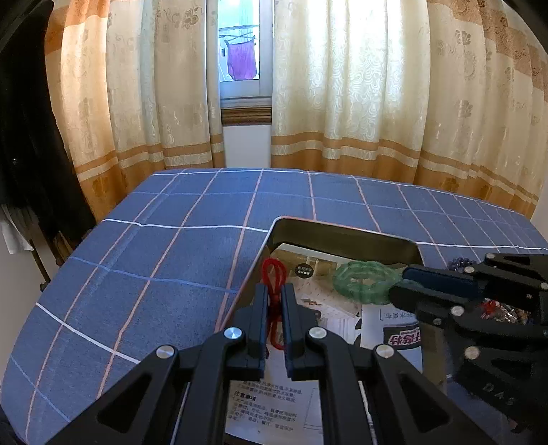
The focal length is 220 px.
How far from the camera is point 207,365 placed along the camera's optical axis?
2.27 inches

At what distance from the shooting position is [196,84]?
1.752 ft

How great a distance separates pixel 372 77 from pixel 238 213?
0.623 metres

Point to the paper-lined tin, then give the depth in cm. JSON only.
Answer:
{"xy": [345, 234], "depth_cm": 21.0}

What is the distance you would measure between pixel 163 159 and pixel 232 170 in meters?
0.423

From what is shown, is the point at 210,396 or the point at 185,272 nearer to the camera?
the point at 210,396

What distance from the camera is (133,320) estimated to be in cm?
15.8

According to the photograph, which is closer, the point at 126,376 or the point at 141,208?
the point at 126,376

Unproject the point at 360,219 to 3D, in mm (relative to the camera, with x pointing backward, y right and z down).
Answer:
(-297, 123, -5)

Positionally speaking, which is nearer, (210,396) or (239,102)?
(210,396)

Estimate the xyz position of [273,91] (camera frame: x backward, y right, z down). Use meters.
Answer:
(-0.596, 0.000, -0.406)

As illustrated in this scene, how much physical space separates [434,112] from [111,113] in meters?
1.196

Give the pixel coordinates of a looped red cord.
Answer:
(274, 291)

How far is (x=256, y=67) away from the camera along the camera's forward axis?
718 mm

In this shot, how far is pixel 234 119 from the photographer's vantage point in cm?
73.8

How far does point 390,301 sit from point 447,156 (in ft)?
2.875

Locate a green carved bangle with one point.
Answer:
(364,281)

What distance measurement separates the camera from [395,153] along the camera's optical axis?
2.400 ft

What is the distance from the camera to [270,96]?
29.33 inches

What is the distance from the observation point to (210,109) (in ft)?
2.112
